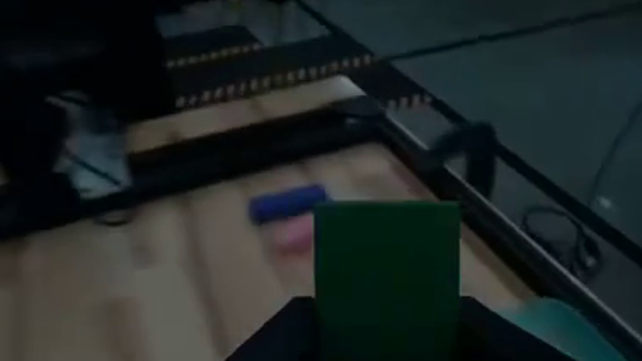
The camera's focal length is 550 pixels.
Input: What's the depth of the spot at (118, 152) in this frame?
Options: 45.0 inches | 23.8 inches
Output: 23.8 inches
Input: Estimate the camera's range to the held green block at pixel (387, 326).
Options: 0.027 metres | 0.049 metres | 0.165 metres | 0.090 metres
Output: 0.090 metres
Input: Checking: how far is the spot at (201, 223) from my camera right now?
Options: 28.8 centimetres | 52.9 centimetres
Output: 52.9 centimetres
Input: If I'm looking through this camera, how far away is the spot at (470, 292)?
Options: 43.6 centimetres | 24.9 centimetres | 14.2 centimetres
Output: 43.6 centimetres
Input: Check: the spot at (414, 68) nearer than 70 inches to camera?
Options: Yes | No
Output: No
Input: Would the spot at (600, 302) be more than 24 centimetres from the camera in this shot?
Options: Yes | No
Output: Yes
